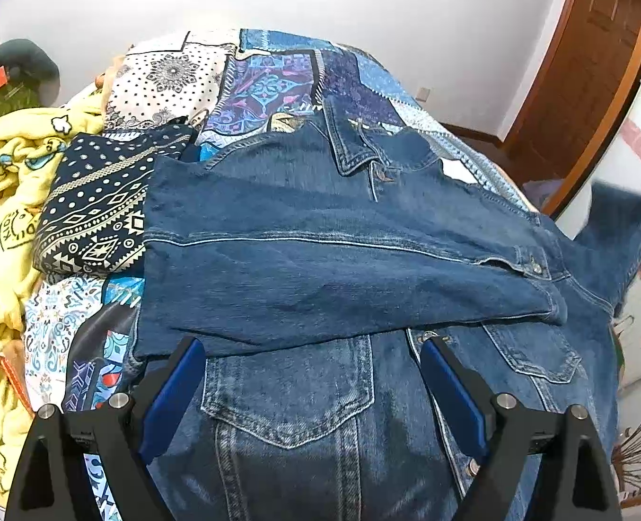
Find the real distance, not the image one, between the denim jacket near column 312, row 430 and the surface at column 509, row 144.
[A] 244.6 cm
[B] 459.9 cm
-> A
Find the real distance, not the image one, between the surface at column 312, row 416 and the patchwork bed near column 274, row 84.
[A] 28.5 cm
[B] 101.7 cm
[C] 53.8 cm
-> C
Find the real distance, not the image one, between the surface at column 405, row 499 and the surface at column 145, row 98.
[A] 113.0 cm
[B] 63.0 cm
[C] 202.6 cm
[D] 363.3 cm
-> B
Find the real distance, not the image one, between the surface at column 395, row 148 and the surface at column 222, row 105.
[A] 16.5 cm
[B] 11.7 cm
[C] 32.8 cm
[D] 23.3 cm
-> C
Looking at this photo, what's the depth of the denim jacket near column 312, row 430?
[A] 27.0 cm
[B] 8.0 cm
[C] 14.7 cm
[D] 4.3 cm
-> C
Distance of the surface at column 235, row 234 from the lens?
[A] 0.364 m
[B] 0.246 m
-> B
